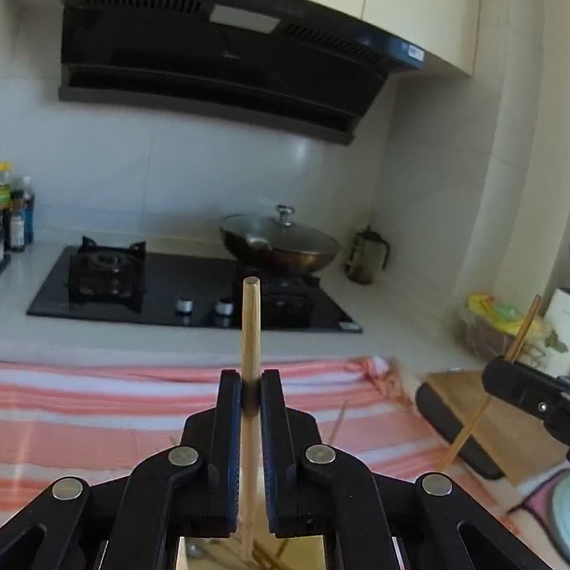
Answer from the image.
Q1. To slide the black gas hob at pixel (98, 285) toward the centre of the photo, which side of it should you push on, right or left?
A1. left

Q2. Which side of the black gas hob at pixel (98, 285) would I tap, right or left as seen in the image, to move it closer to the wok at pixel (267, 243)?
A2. left

